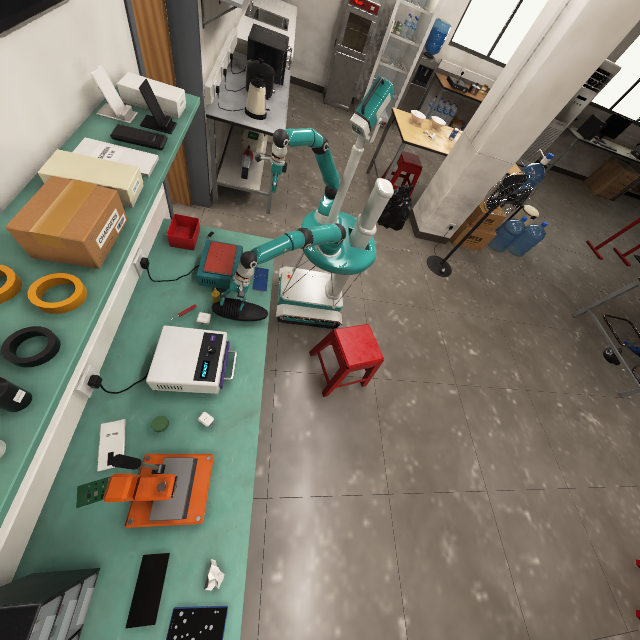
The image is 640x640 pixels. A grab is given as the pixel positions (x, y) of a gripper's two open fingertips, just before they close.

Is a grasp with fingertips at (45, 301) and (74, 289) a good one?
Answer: No

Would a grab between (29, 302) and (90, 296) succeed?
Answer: Yes

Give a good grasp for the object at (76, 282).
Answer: [[31, 307], [86, 284]]

